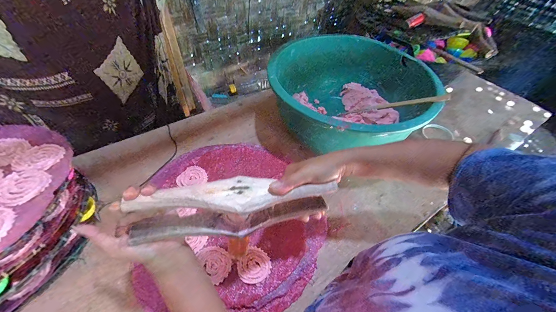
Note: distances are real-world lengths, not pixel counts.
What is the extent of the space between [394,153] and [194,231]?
333 millimetres

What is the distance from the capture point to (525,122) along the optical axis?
81.5cm

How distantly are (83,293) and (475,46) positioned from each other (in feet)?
4.176

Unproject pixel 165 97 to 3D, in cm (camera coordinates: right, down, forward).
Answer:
(-33.8, -17.7, 70.5)

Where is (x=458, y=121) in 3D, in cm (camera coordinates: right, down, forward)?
(60.9, -11.7, 79.2)

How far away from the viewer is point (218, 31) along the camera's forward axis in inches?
32.16

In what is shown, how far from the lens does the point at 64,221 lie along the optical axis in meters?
0.464

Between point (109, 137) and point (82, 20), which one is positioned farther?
point (109, 137)

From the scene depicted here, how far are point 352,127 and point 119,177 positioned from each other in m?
0.593

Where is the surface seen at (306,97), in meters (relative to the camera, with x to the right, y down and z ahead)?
(0.098, -0.201, 0.799)

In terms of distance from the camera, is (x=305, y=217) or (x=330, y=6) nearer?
(x=305, y=217)

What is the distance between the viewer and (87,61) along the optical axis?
55.0 cm

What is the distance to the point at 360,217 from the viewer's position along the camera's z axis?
22.61 inches

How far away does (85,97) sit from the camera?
59.4 cm

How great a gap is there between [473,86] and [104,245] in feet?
4.155

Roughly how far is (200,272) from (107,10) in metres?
0.576

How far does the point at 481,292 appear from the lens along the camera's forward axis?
0.203 meters

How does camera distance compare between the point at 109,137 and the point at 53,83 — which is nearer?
the point at 53,83

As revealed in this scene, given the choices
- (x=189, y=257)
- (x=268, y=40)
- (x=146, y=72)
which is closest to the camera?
(x=189, y=257)

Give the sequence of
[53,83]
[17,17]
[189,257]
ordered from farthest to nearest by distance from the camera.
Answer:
1. [53,83]
2. [17,17]
3. [189,257]

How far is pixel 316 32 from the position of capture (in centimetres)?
104.6

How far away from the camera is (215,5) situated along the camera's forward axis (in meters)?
0.750

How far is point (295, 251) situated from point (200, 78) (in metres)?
0.720
